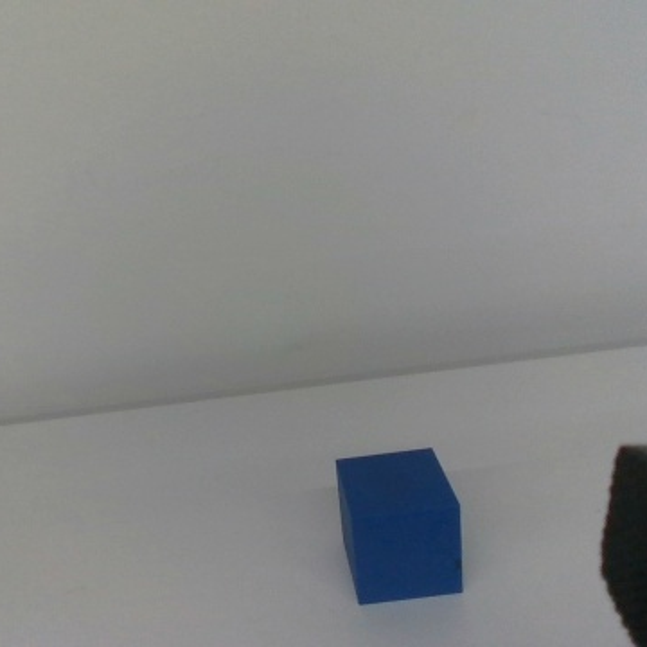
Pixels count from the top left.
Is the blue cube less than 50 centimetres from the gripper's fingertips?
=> yep
